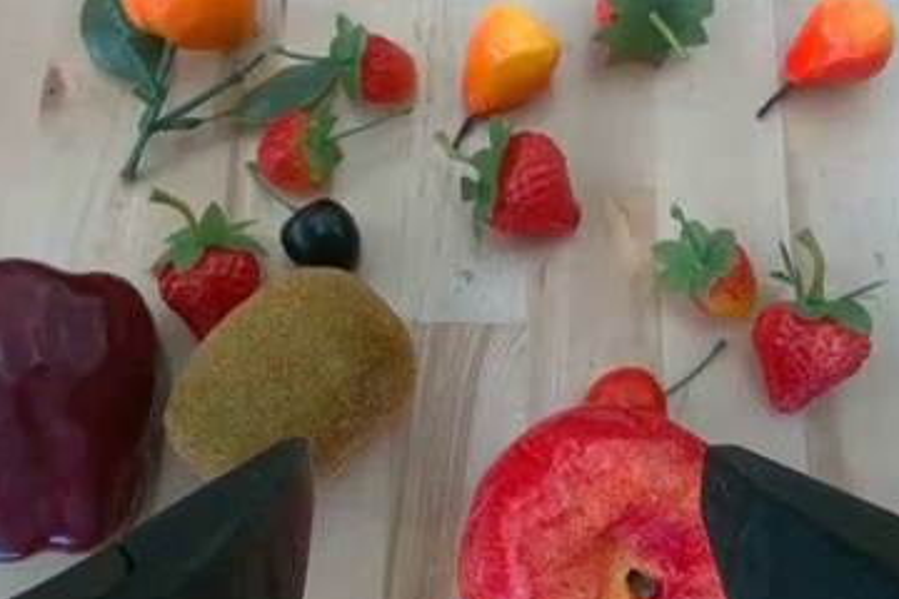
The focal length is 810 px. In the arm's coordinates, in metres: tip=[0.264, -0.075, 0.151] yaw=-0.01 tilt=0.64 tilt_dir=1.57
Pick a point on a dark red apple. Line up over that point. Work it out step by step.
Dark red apple: pixel (33, 405)
Spot straight below the gripper: (483, 522)
Gap right in the image: about -0.115 m
Gap up in the image: about 0.029 m
Image right, in the arm's axes = (cos(yaw), sin(yaw)) = (cos(-0.01), sin(-0.01)) = (1.000, -0.010)
Image up, in the arm's axes = (-sin(yaw), cos(yaw)) = (0.010, 1.000)
Move = gap right * image right + gap up * image up = -0.115 * (1.000, -0.010) + 0.029 * (0.010, 1.000) = (-0.115, 0.030) m
Goal = tip + move = (0.264, -0.075) + (-0.115, 0.030) = (0.149, -0.045) m
Distance to move = sqrt((-0.115)^2 + 0.030^2) = 0.119 m
Lined up before the move (within 0.02 m)? 0.119 >= 0.02, so no
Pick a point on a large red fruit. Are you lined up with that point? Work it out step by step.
Large red fruit: pixel (603, 557)
Spot straight below the gripper: (483, 522)
Gap right in the image: about 0.027 m
Gap up in the image: about -0.010 m
Image right, in the arm's axes = (cos(yaw), sin(yaw)) = (cos(-0.01), sin(-0.01)) = (1.000, -0.010)
Image up, in the arm's axes = (-sin(yaw), cos(yaw)) = (0.010, 1.000)
Move = gap right * image right + gap up * image up = 0.027 * (1.000, -0.010) + (-0.010) * (0.010, 1.000) = (0.027, -0.010) m
Goal = tip + move = (0.264, -0.075) + (0.027, -0.010) = (0.291, -0.085) m
Distance to move = sqrt(0.027^2 + (-0.010)^2) = 0.029 m
Lined up (within 0.02 m)? 0.029 >= 0.02, so no
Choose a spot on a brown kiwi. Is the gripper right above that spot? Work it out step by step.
Brown kiwi: pixel (293, 365)
Spot straight below the gripper: (483, 522)
Gap right in the image: about -0.048 m
Gap up in the image: about 0.040 m
Image right, in the arm's axes = (cos(yaw), sin(yaw)) = (cos(-0.01), sin(-0.01)) = (1.000, -0.010)
Image up, in the arm's axes = (-sin(yaw), cos(yaw)) = (0.010, 1.000)
Move = gap right * image right + gap up * image up = -0.048 * (1.000, -0.010) + 0.040 * (0.010, 1.000) = (-0.048, 0.040) m
Goal = tip + move = (0.264, -0.075) + (-0.048, 0.040) = (0.216, -0.035) m
Distance to move = sqrt((-0.048)^2 + 0.040^2) = 0.062 m
Lined up (within 0.02 m)? 0.062 >= 0.02, so no
